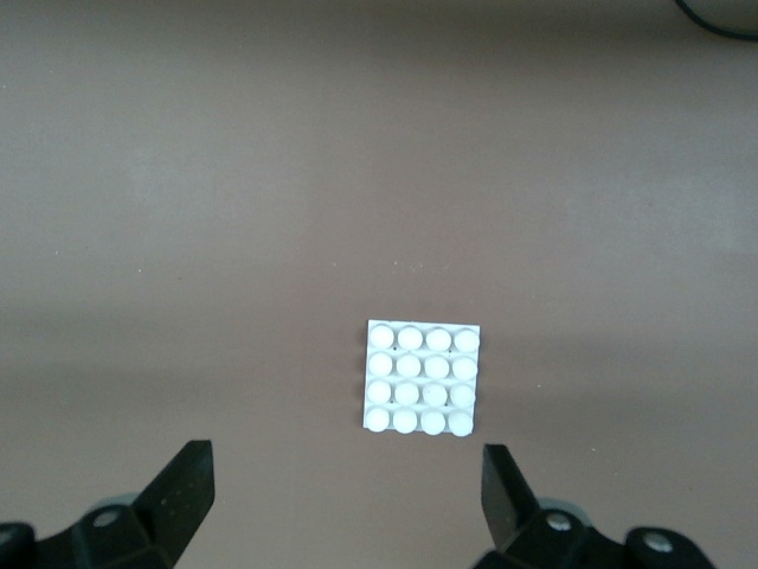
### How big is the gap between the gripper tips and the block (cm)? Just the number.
36.5

